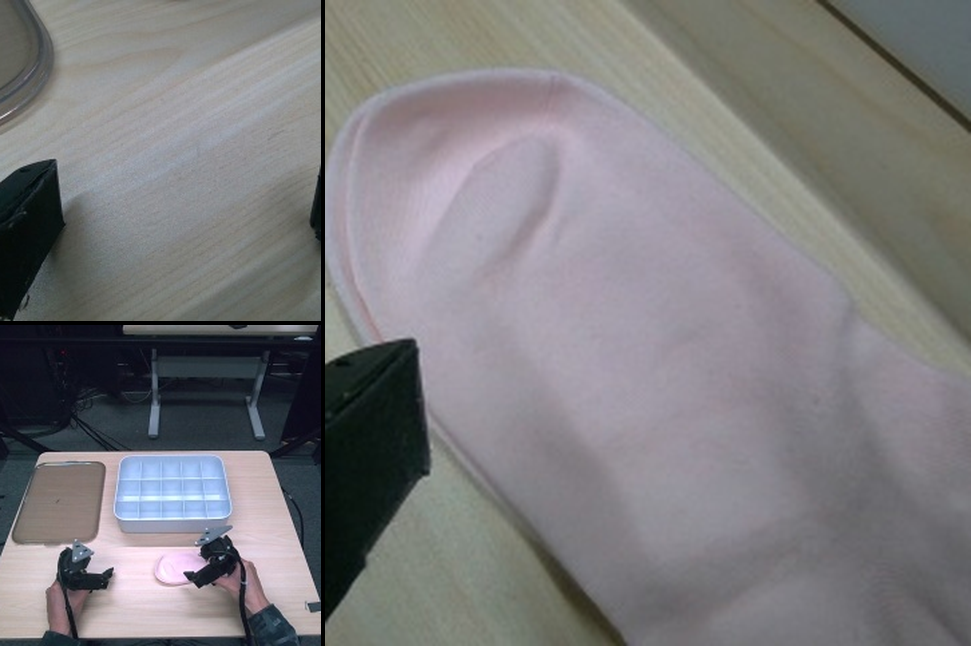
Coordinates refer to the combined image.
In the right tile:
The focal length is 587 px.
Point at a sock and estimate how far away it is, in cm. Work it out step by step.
Location: (679, 405)
Edges: (577, 579), (820, 270)
Apparent size = √((820 - 577)² + (579 - 270)²) = 393 px
Physical size ≈ 8.6 cm
Distance from the camera = focal length × physical size / apparent size = 587 × 8.6 / 393 = 12.8 cm
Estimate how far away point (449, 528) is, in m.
0.121
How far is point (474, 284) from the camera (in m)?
0.140
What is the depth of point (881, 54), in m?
0.158
